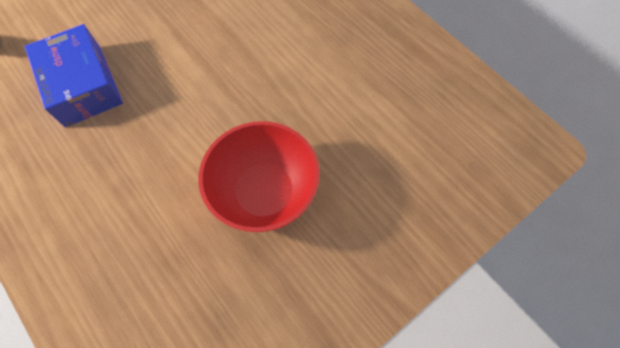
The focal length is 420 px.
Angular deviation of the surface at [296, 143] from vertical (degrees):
19 degrees
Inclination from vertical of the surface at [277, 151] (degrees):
40 degrees
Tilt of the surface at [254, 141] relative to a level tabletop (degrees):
61 degrees
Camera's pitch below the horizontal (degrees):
65 degrees
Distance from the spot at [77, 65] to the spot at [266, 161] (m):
0.172 meters
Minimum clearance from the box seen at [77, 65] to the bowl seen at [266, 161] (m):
0.106 meters
